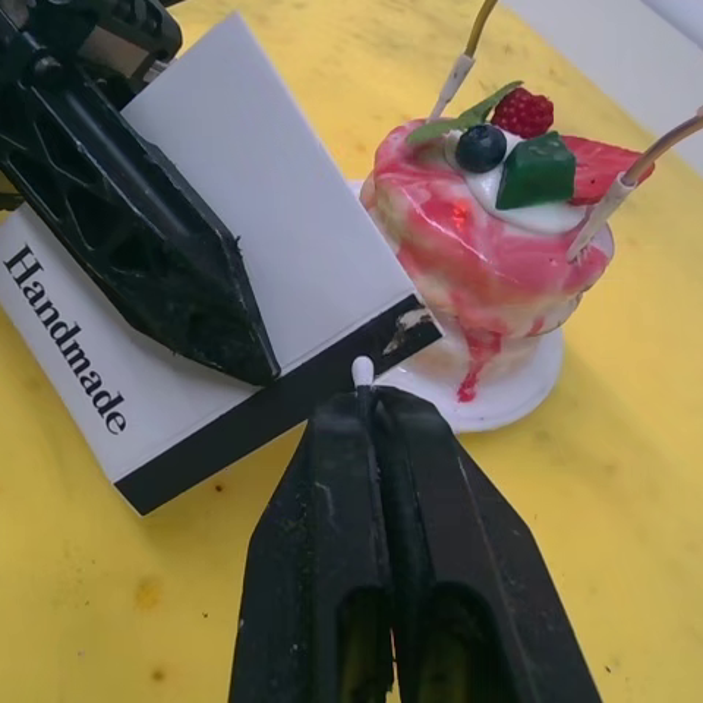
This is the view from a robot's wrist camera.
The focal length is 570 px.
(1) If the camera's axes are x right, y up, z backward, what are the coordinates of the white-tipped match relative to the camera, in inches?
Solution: (0.4, -0.1, -4.3)
